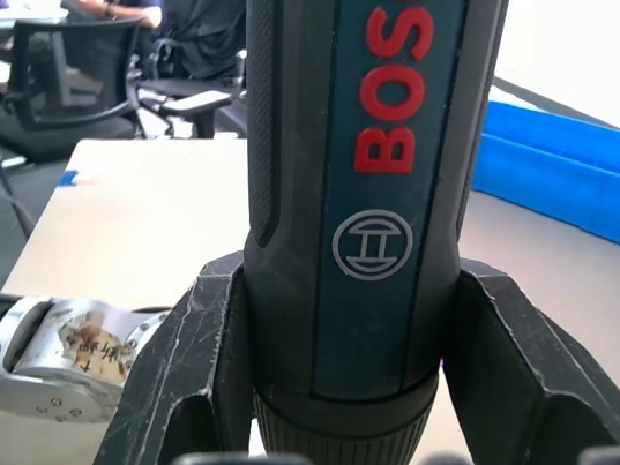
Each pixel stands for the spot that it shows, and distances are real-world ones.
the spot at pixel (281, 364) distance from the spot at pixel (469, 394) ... 3.2 centimeters.
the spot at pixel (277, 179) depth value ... 6.4 centimeters.
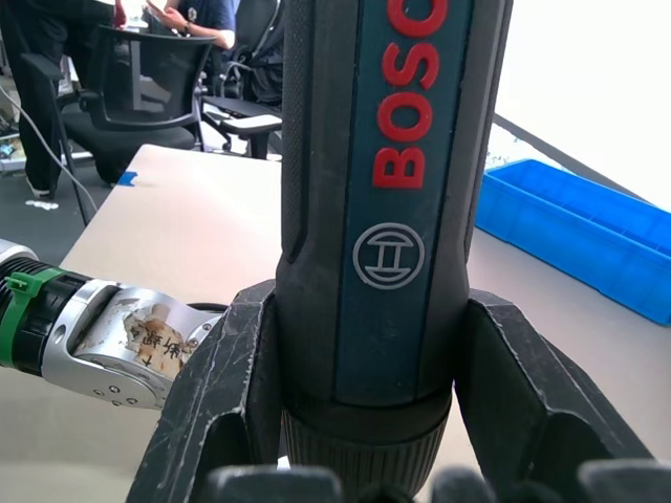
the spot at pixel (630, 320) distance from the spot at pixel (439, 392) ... 50.8 centimeters.
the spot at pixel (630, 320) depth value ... 47.2 centimeters.
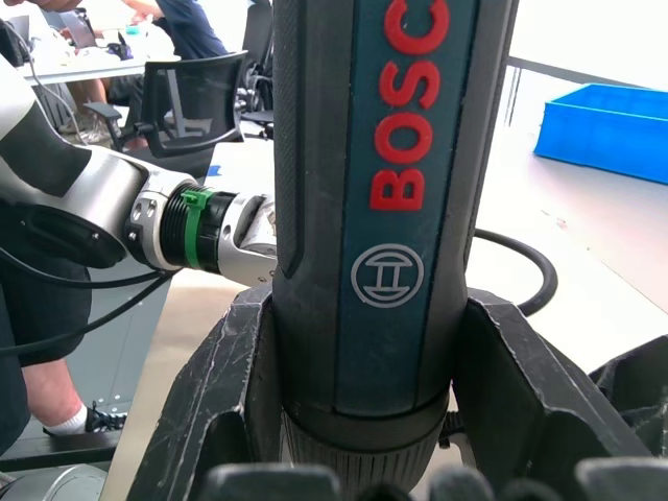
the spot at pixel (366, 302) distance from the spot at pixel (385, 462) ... 3.8 centimeters.
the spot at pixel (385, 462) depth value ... 8.2 centimeters.
